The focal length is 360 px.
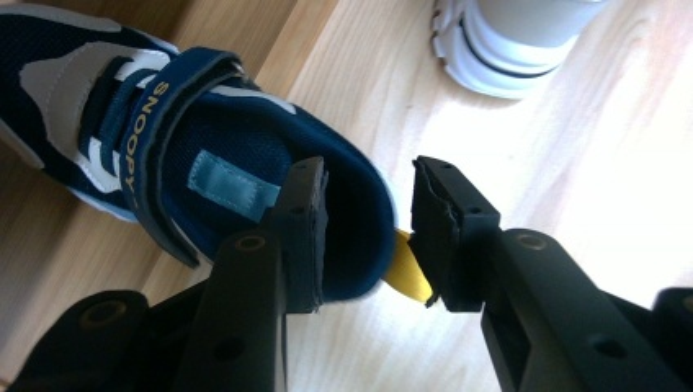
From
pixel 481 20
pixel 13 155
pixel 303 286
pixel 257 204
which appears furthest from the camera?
pixel 13 155

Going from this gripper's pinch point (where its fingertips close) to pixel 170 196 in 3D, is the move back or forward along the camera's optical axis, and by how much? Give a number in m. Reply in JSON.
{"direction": "forward", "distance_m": 0.051}

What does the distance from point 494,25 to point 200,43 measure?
0.172m

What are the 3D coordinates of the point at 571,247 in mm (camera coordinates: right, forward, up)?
(149, 233, -34)

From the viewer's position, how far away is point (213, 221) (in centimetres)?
16.2

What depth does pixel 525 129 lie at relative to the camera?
0.232 m

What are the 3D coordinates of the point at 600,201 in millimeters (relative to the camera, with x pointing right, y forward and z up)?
(169, 235, -4)

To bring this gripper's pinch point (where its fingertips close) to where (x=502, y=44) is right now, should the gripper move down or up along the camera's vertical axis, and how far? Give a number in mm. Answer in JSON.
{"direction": "up", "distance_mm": 77}

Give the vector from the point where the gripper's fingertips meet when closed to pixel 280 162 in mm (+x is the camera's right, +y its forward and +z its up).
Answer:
(-34, 51, 10)

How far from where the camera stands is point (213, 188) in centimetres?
16.0

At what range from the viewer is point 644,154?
237mm

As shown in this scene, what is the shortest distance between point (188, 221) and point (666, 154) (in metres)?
0.301

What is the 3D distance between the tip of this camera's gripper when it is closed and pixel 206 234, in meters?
0.090

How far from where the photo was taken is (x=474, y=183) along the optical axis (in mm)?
230

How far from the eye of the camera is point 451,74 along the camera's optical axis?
21.8 cm

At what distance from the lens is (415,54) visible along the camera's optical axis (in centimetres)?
22.8

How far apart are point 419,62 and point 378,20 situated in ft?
0.123

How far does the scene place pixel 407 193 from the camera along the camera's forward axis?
8.94 inches

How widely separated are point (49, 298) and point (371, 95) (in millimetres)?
233

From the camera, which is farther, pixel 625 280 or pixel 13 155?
pixel 625 280

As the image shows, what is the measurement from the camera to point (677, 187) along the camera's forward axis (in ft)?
0.782

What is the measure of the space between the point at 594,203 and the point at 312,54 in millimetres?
209

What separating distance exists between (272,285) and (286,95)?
7.05 inches

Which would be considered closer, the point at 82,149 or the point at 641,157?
the point at 82,149

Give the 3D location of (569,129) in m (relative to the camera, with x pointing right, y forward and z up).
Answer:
(0.148, 0.234, 0.044)

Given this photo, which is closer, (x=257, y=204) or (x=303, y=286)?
(x=303, y=286)

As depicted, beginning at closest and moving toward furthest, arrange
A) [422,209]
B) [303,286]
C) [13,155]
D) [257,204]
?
1. [303,286]
2. [422,209]
3. [257,204]
4. [13,155]
